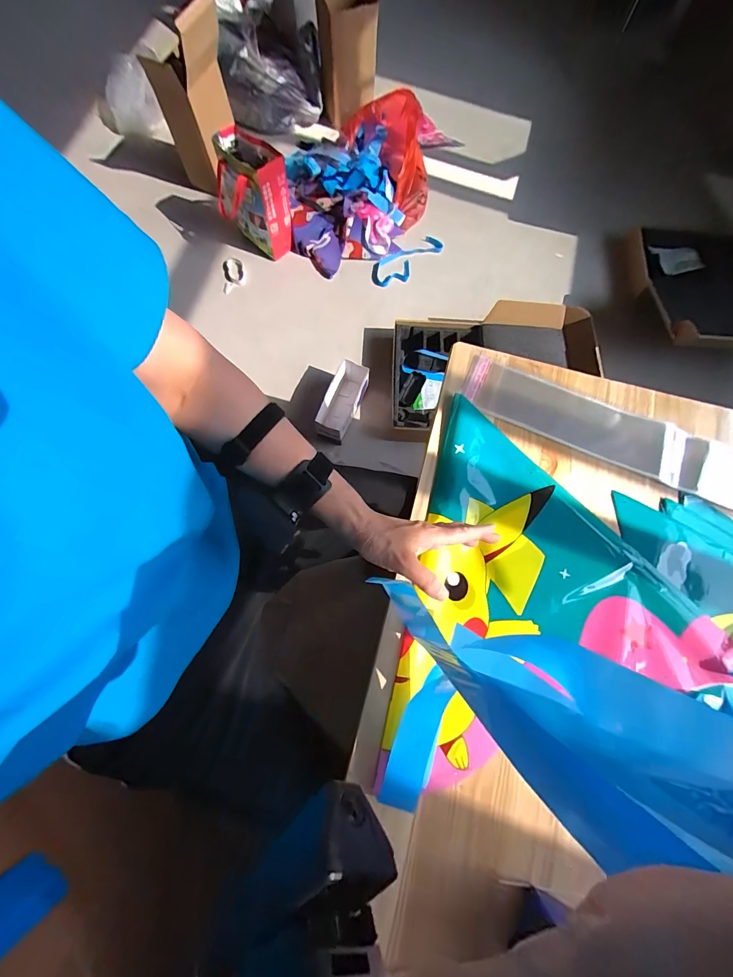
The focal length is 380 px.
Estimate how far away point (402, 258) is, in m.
1.26
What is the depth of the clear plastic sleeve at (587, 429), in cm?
56.9
